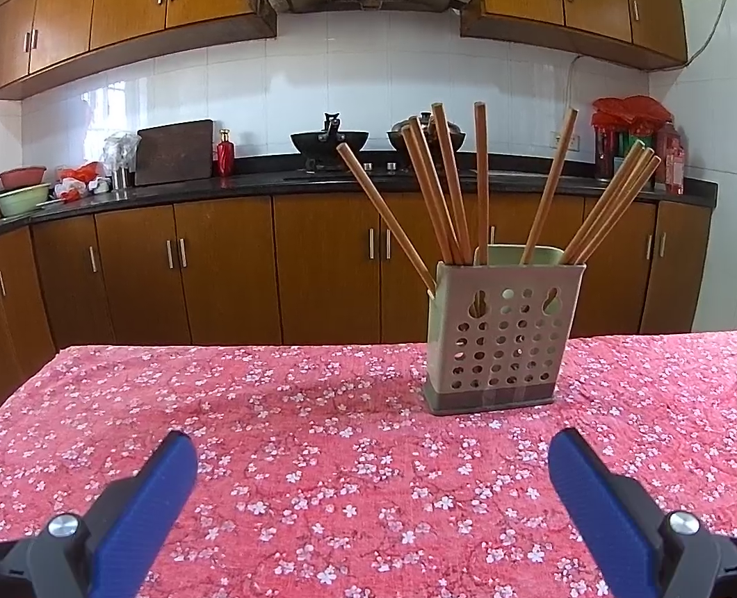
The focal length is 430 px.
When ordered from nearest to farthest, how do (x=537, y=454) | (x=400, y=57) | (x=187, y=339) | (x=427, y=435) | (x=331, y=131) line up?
(x=537, y=454) → (x=427, y=435) → (x=331, y=131) → (x=187, y=339) → (x=400, y=57)

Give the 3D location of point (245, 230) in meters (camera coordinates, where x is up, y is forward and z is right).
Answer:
(0.245, 1.472, -0.438)

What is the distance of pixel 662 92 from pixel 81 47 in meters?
2.900

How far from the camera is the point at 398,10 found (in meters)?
1.709

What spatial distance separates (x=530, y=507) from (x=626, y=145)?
6.909 ft

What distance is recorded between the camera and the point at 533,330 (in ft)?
1.162

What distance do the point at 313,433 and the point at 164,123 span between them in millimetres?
2060

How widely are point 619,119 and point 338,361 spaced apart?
6.564ft

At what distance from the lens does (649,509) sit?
0.214 ft

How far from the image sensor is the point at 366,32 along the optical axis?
1752 millimetres

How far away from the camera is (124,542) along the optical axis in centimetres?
6.5

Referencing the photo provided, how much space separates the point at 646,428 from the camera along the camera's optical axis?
12.86 inches

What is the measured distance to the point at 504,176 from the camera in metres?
1.651

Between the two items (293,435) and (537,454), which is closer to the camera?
(537,454)

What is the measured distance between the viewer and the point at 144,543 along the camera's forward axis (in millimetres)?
72

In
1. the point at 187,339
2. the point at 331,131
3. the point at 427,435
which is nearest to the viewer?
the point at 427,435

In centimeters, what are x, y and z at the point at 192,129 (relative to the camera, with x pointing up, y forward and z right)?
(81.9, 181.5, -84.0)

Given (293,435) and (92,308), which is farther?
(92,308)

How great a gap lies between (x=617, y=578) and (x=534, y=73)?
7.423 ft

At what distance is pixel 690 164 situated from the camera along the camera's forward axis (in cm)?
159.9

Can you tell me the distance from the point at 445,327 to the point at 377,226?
1175 millimetres

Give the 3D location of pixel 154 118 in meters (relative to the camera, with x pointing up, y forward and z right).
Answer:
(0.929, 1.842, -1.086)
